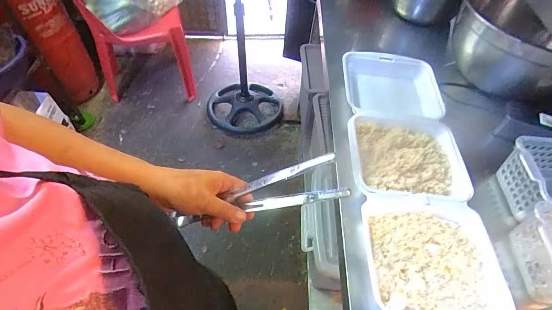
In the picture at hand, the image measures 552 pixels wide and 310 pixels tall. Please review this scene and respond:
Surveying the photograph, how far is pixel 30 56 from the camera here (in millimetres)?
1233

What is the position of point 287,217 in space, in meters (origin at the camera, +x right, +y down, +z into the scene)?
(0.045, 0.246, 1.237)

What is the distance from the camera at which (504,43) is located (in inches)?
22.69

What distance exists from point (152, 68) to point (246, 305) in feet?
3.932

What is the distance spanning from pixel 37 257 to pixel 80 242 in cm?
2.3

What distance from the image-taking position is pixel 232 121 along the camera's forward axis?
1.594m

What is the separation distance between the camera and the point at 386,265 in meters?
0.434

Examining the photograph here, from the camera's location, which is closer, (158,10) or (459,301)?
(459,301)

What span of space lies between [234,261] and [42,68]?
108.9cm

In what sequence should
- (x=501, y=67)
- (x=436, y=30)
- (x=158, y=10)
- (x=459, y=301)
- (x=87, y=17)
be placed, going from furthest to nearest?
1. (x=158, y=10)
2. (x=87, y=17)
3. (x=436, y=30)
4. (x=501, y=67)
5. (x=459, y=301)

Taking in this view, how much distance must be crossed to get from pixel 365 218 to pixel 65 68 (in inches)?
67.04

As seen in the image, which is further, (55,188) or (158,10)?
(158,10)

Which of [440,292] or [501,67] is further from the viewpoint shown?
[501,67]

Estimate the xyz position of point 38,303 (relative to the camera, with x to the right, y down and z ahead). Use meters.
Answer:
(-0.124, 0.077, 0.165)

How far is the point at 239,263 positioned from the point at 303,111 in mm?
642

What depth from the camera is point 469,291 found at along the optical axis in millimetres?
420

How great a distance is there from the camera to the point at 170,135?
5.454 ft

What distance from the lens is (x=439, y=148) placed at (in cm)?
55.3

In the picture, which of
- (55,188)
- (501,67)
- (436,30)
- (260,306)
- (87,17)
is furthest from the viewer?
(87,17)

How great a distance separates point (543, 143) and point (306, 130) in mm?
888

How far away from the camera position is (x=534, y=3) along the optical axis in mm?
659

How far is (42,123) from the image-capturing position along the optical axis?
13.94 inches

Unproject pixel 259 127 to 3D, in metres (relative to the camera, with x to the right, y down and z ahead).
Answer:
(-0.080, -0.136, 1.568)
